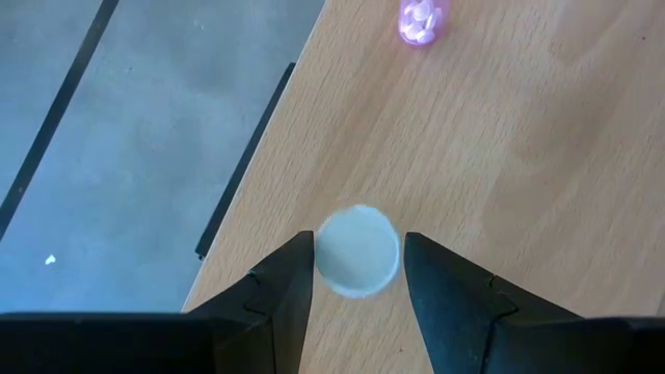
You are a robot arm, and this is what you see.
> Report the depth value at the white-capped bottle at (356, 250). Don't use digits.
ten centimetres
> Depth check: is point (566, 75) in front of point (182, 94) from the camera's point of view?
yep
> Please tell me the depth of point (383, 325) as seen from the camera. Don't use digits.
fifteen centimetres
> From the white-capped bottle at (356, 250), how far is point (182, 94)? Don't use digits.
one hundred thirty-seven centimetres
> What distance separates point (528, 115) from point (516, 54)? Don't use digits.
three centimetres
